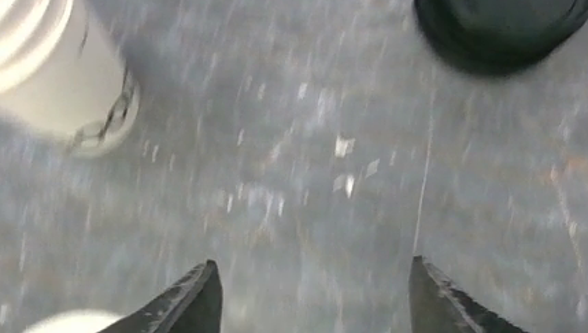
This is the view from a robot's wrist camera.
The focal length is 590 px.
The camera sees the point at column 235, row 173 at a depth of 14.4 in.
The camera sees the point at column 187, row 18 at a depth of 16.2 in.
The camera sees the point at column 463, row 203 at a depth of 13.2 in.
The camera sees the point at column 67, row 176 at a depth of 15.1 in.
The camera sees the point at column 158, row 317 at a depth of 4.2 in.
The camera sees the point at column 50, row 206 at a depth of 14.9 in.
